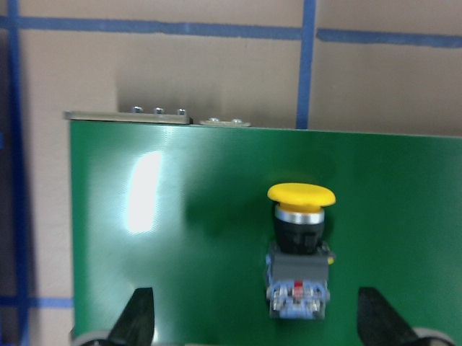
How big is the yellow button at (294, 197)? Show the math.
Actual span ≈ 4.2 cm
Edge pixels: (269, 197), (335, 197)
Apparent span = 335 - 269 = 66 px
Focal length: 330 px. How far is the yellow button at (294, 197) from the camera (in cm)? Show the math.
Depth = focal length * actual span / apparent span = 330 * 4.2 / 66 = 21.0 cm
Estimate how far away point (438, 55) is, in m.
0.28
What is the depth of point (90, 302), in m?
0.22
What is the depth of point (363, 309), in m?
0.14
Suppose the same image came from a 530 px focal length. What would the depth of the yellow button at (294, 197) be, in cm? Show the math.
Depth = focal length * actual span / apparent span = 530 * 4.2 / 66 = 33.7 cm
